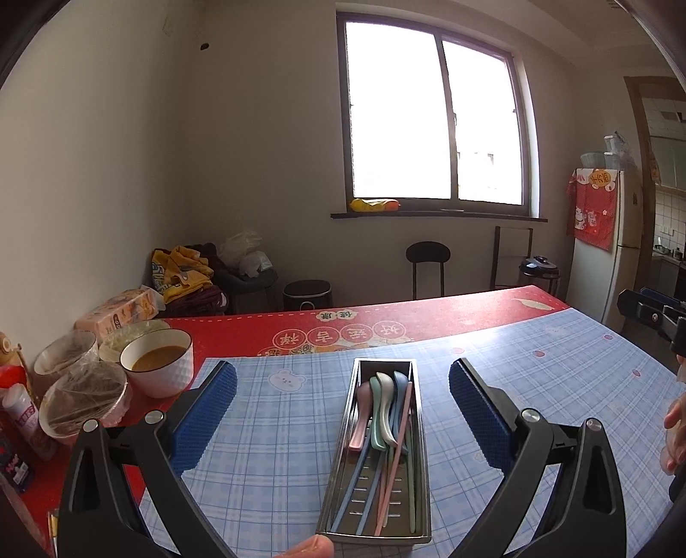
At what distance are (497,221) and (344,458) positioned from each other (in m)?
1.653

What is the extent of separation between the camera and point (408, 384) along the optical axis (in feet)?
1.117

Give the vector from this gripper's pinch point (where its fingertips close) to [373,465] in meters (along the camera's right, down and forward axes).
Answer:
(0.037, 0.174, 0.123)

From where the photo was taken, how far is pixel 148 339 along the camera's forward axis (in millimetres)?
408

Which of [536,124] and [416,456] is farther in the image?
[536,124]

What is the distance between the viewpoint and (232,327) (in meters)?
0.598

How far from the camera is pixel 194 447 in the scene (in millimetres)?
64

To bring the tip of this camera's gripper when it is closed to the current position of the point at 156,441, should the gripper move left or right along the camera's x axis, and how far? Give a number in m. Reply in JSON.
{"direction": "left", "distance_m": 0.051}

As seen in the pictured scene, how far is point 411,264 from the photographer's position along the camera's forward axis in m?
1.428

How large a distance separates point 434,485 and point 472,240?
149.2cm

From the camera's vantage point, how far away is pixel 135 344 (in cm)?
38.1

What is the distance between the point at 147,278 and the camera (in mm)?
814

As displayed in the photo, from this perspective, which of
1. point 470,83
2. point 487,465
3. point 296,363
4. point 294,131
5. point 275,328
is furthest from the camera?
point 470,83

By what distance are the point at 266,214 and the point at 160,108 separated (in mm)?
785

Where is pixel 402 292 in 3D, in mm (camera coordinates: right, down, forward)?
(348, 37, 1467)

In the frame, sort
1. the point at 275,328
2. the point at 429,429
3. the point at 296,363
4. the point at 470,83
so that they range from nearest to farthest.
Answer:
the point at 429,429
the point at 296,363
the point at 275,328
the point at 470,83

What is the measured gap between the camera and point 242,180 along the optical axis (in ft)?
3.913

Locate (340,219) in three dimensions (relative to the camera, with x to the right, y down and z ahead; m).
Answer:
(-0.002, -0.338, 1.318)

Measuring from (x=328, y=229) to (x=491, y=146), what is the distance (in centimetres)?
129.9

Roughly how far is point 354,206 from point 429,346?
3.231 ft

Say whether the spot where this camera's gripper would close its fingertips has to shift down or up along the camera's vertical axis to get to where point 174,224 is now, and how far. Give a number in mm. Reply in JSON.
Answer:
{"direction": "up", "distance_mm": 320}

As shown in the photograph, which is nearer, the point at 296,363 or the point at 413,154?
the point at 296,363

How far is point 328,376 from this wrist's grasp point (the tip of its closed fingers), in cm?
31.7

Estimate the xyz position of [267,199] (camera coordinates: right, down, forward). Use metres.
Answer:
(-0.367, -0.431, 1.241)

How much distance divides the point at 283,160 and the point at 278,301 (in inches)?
28.72

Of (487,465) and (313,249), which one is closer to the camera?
(487,465)

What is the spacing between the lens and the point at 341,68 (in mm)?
1124
